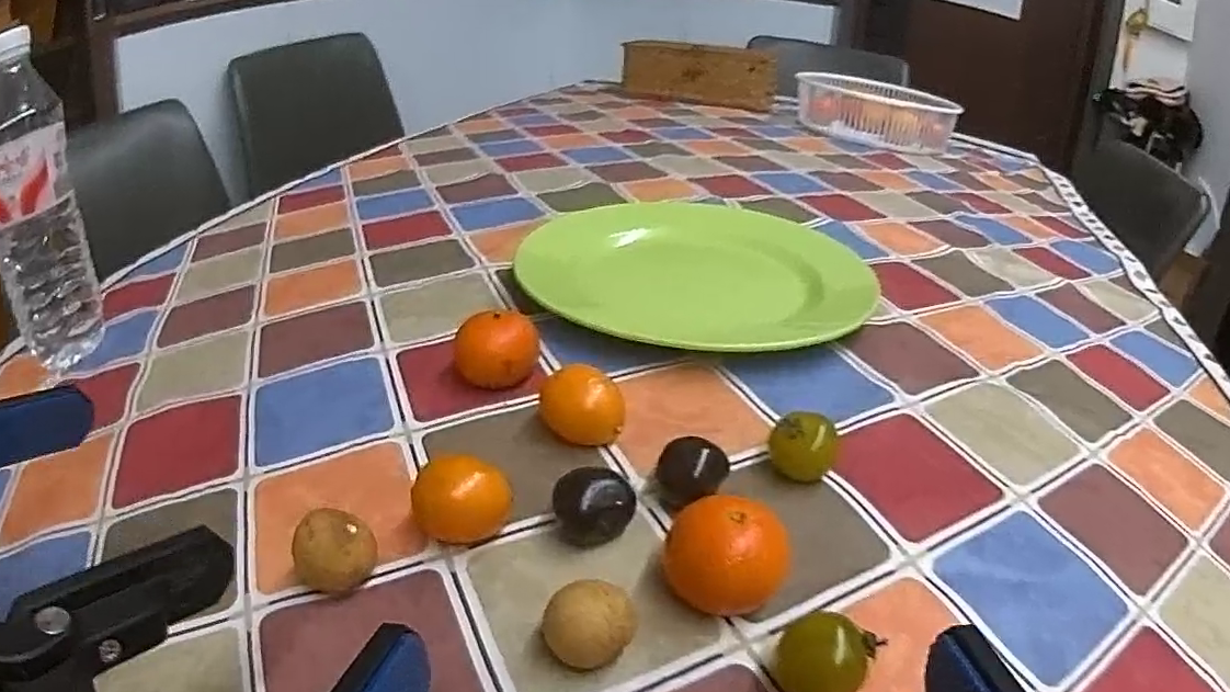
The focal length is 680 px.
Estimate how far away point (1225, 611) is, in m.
0.218
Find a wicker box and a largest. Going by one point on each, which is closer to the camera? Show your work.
Wicker box: pixel (698, 72), depth ≈ 98.2 cm
Largest: pixel (726, 553), depth ≈ 19.8 cm
Compare the depths: 19.8 < 98.2
Answer: largest
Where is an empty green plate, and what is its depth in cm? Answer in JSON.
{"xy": [698, 273], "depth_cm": 42.0}
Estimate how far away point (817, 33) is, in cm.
176.1
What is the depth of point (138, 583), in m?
0.096
